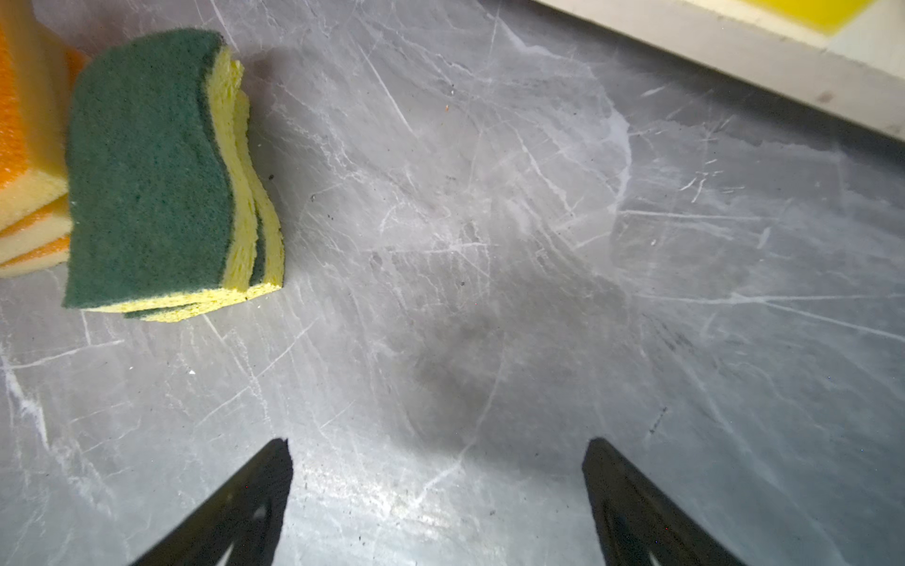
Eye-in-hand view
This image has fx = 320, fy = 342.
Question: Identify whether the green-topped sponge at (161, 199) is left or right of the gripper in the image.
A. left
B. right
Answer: A

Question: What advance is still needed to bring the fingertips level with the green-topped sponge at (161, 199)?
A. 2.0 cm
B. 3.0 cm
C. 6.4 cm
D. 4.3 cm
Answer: C

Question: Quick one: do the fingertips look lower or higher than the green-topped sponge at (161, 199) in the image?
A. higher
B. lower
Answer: B

